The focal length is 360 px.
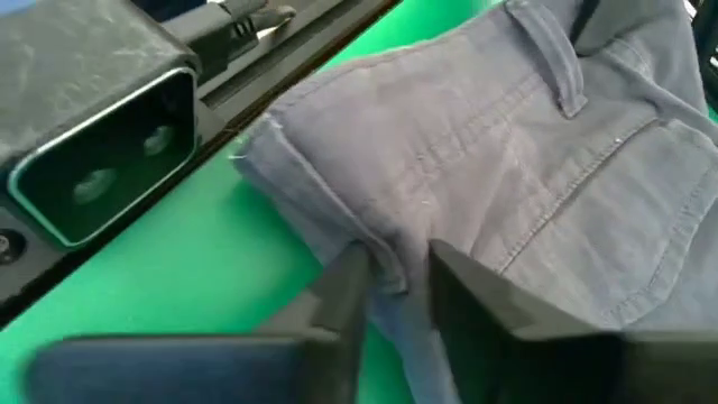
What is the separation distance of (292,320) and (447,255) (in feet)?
0.15

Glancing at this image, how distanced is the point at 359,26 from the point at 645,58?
13.5 centimetres

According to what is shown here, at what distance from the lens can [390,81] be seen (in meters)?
0.12

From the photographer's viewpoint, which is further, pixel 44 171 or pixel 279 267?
pixel 279 267

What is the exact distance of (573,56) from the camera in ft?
0.52

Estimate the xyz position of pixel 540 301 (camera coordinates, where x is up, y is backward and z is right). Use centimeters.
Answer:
(-1.9, -6.8, 3.5)

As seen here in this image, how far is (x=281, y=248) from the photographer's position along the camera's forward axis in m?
0.12

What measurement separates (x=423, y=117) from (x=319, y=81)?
3.9cm

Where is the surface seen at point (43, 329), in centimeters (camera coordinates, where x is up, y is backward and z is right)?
(-3.2, -9.2, -8.0)

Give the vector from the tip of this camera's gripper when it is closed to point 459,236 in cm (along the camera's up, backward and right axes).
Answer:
(0.7, -1.5, 2.5)

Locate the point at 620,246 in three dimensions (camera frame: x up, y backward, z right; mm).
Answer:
(-18, -147, 108)

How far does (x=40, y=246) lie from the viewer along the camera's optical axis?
0.307ft

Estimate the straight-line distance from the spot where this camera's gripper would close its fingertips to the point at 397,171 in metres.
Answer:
0.03

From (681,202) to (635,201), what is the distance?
2.3 cm

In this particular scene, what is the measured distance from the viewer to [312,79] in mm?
109

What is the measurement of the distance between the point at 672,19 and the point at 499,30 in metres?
0.09

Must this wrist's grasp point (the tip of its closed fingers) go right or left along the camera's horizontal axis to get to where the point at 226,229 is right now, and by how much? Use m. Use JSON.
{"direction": "left", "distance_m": 0.054}

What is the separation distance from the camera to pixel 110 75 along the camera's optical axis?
67mm

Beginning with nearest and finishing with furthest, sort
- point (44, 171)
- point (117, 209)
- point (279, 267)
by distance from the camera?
1. point (44, 171)
2. point (117, 209)
3. point (279, 267)

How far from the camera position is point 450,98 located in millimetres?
134

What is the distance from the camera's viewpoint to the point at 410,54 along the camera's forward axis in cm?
12.9

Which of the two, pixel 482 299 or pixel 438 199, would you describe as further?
pixel 438 199

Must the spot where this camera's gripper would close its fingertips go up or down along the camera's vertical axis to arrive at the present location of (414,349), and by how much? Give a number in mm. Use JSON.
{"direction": "down", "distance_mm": 26}

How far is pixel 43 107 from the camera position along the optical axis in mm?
61

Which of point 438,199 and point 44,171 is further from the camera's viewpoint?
point 438,199

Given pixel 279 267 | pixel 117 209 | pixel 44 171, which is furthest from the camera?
pixel 279 267

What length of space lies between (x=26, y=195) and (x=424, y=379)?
4.30 inches
